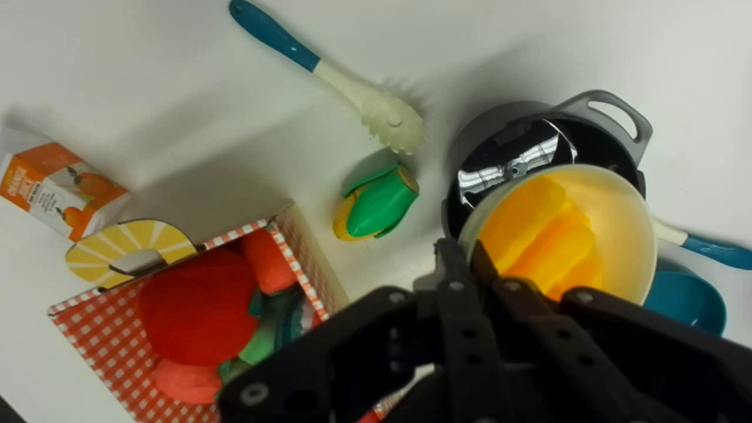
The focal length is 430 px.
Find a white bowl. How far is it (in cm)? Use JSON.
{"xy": [625, 235], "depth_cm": 19.0}
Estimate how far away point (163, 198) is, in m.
0.37
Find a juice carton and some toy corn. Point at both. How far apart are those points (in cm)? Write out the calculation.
Juice carton: pixel (59, 187), depth ~ 31.9 cm
Toy corn: pixel (379, 206), depth ~ 32.2 cm
Offset in the image plane ~ 23.8 cm
Depth offset = 32.2 - 31.9 = 0.3 cm
Total distance = sqrt(offset in the image plane**2 + depth offset**2) = sqrt(23.8**2 + 0.3**2) = 23.8 cm
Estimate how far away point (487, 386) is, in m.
0.08
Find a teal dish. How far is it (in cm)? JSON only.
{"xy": [685, 302], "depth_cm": 38.2}
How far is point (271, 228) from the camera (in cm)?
26.7
